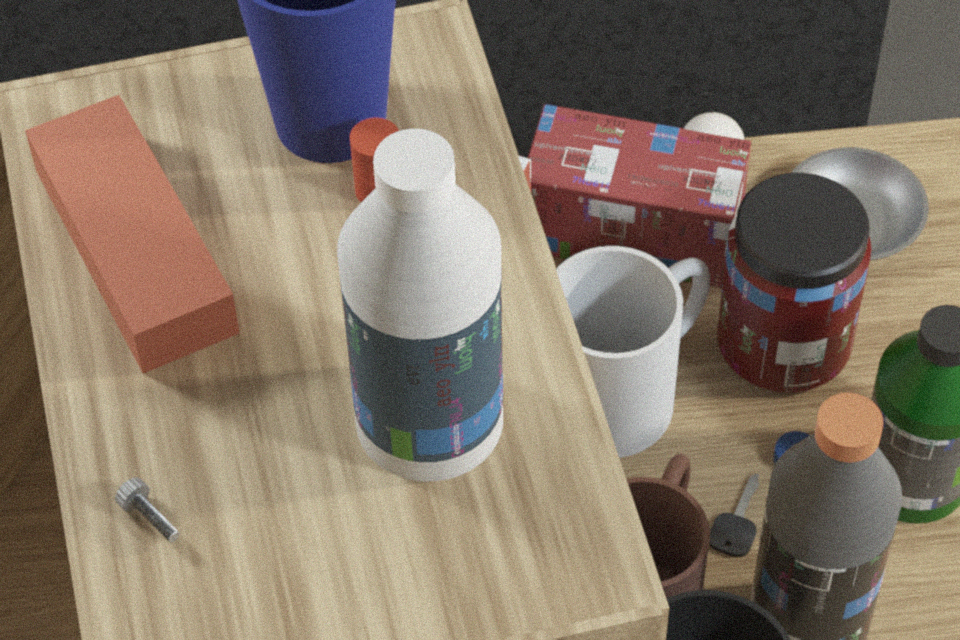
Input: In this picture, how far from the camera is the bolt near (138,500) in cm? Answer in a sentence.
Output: I'd say 95.9 cm.
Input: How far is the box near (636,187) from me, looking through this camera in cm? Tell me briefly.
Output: 131.7 cm or so.
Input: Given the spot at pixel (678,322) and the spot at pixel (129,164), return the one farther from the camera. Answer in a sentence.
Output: The spot at pixel (678,322) is the farther one.
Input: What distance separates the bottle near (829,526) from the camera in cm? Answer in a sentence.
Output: The depth is 108.3 cm.
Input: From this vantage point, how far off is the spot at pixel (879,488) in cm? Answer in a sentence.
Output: It's roughly 108.1 cm from the lens.
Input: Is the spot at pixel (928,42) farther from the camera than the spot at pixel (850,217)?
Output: Yes.
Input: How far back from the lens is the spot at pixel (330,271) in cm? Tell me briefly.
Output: Roughly 104.1 cm.
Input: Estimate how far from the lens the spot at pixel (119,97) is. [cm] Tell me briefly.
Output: Around 106.6 cm.
